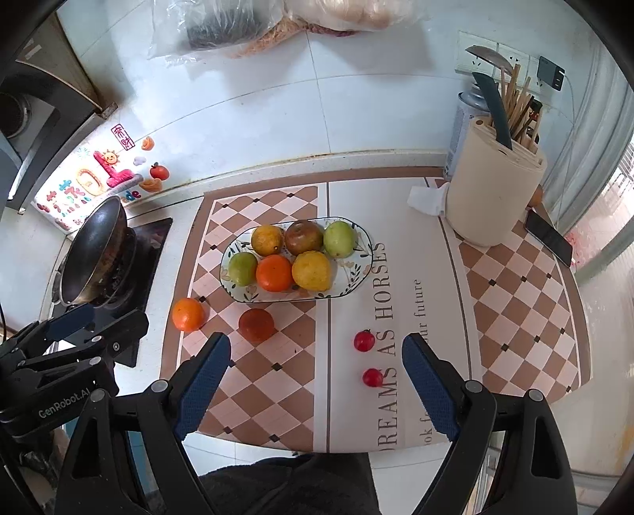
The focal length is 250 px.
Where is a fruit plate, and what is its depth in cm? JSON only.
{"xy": [351, 270], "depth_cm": 41.3}
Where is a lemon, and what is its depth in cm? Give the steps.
Position in the image: (311, 267)
Endpoints: (311, 250), (311, 290)
Size in the image = 290 − 250 = 40 px
Actual size ≈ 6.1 cm
Depth = focal length × actual size ÷ size in the image = 250 × 6.1 ÷ 40 = 38.1 cm
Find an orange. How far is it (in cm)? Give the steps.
Position in the image: (274, 276)
Endpoints: (274, 254), (274, 291)
Size in the image = 291 − 254 = 37 px
Actual size ≈ 6.1 cm
Depth = focal length × actual size ÷ size in the image = 250 × 6.1 ÷ 37 = 41.2 cm
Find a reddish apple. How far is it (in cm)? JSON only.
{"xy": [373, 378], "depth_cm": 31.6}
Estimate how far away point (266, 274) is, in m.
0.38
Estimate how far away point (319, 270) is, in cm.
36.7
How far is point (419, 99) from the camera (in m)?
0.37
